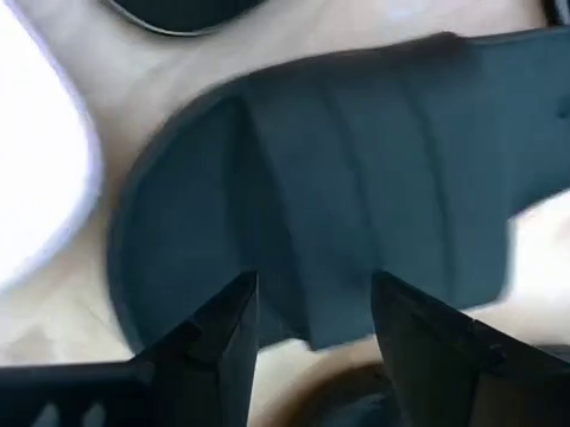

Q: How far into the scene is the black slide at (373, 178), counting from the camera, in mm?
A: It's about 104 mm away.
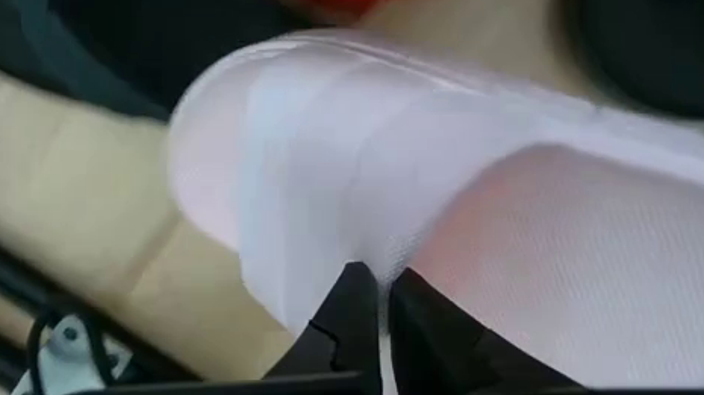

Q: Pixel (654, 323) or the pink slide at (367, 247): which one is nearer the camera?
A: The pink slide at (367, 247) is closest.
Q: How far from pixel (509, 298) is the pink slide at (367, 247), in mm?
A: Best guess: 63 mm.
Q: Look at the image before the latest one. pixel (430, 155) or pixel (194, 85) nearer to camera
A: Pixel (430, 155), I think.
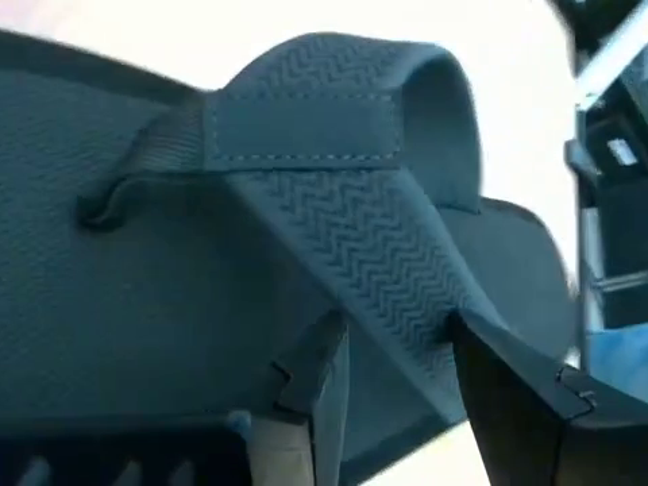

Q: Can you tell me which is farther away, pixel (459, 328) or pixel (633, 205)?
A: It's pixel (633, 205).
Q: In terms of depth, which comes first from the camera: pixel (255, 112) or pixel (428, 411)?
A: I'd say pixel (255, 112).
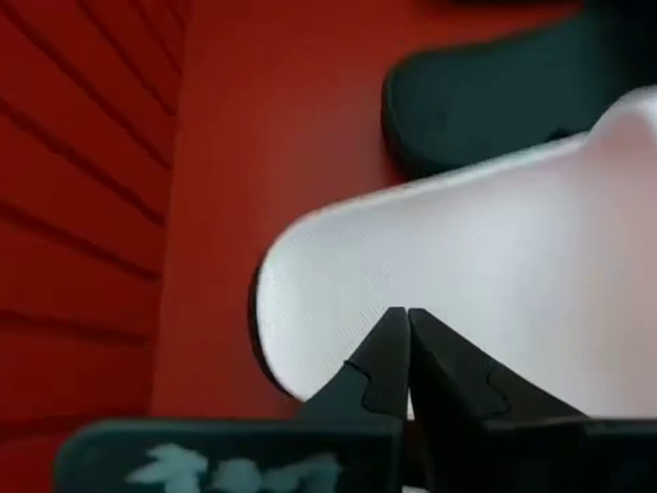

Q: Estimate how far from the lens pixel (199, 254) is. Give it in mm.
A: 230 mm, roughly.
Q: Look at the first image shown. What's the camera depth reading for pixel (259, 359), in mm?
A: It's roughly 157 mm from the lens.
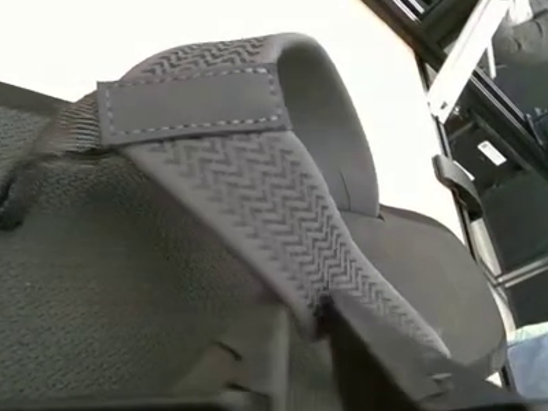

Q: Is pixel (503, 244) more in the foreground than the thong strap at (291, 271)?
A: No
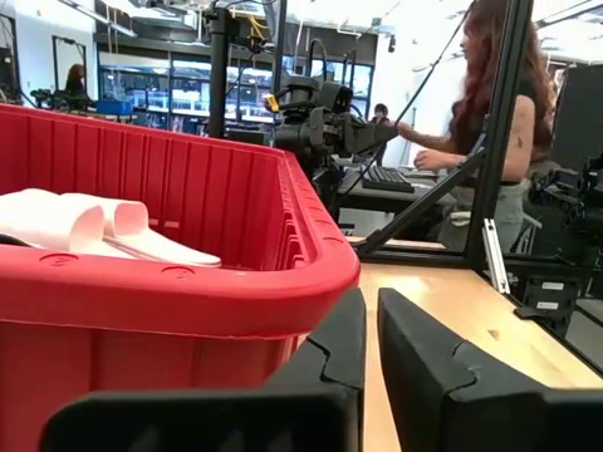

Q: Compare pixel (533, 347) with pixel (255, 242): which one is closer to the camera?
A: That would be pixel (533, 347).
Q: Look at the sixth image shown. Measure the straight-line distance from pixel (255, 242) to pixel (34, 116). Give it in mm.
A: About 355 mm apart.
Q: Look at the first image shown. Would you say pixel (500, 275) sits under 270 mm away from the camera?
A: Yes
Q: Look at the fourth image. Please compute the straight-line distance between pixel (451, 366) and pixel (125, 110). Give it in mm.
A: Just about 196 mm.
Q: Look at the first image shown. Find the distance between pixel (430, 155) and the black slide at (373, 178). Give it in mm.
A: Looks like 18 mm.
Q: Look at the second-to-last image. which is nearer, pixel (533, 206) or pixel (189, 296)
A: That would be pixel (189, 296).
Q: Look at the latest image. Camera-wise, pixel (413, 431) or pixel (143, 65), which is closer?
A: Pixel (413, 431), it seems.
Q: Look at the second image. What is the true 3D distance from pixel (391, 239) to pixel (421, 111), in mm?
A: The distance is about 47 mm.
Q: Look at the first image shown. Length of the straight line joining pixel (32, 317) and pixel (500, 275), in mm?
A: About 147 mm.
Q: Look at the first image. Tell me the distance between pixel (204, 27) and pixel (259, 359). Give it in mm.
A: That's roughly 126 mm.
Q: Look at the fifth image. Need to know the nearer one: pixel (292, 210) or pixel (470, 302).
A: I'd say pixel (292, 210).
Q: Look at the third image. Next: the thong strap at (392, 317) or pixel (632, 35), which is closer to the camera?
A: The thong strap at (392, 317).
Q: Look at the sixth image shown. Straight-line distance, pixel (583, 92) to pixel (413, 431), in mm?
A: Looks like 3536 mm.
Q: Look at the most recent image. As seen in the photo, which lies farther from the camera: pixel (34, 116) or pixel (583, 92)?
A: Pixel (583, 92) is the more distant one.
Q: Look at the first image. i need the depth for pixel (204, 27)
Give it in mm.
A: Roughly 124 mm.
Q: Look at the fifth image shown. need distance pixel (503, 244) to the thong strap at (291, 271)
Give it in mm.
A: Close to 2913 mm.
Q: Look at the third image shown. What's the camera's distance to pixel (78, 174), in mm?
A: That's 100 mm.
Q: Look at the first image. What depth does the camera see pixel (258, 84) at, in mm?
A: It's about 102 mm away.
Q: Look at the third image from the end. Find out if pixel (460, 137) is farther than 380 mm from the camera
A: No
